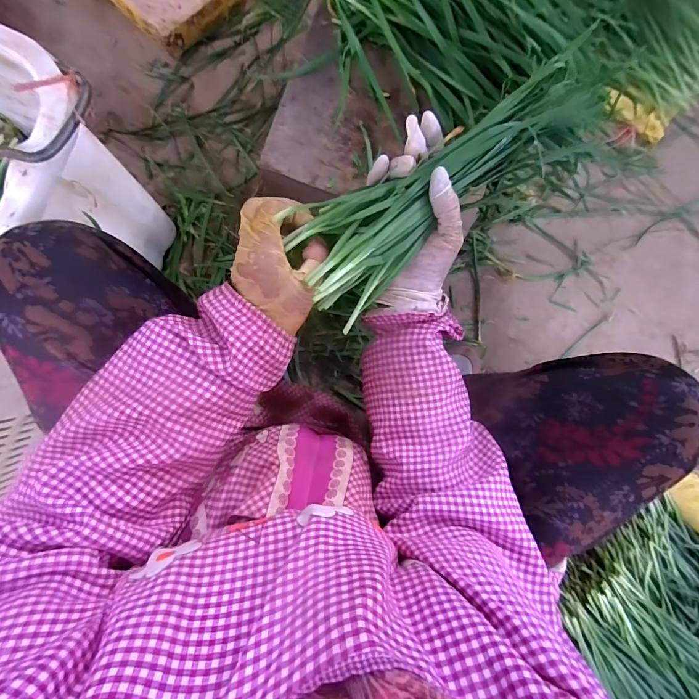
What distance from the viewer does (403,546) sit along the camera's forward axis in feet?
0.994

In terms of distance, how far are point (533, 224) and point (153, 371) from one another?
2.328 feet

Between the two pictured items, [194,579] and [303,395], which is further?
[303,395]

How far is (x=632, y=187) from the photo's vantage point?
74.0cm

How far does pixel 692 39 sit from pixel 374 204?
0.792 m

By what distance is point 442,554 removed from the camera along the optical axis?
0.280 meters

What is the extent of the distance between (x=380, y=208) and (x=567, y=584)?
0.622 meters

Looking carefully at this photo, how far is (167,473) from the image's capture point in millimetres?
301

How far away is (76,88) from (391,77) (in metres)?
0.367

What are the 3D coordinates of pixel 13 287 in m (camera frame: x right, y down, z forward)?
(-0.252, -0.046, 0.286)

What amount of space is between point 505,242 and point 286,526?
0.658 meters

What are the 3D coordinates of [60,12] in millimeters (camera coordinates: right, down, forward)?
(-514, -599, 678)

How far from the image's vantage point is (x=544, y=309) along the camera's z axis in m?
0.736

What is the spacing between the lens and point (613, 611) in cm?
54.0

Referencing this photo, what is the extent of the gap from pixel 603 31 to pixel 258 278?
58.1 centimetres

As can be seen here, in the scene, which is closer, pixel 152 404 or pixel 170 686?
pixel 170 686

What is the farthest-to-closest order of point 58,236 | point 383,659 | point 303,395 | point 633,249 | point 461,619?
point 633,249 > point 303,395 > point 58,236 > point 461,619 > point 383,659

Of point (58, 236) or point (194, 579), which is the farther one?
point (58, 236)

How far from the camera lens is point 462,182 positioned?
332 millimetres

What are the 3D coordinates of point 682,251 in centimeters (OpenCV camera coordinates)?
(64.7, -19.0, 74.3)

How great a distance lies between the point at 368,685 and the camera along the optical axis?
15.3 centimetres

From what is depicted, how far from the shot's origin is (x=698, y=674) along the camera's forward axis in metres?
0.564

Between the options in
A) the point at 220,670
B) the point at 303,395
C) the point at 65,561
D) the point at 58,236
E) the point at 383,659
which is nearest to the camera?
the point at 383,659
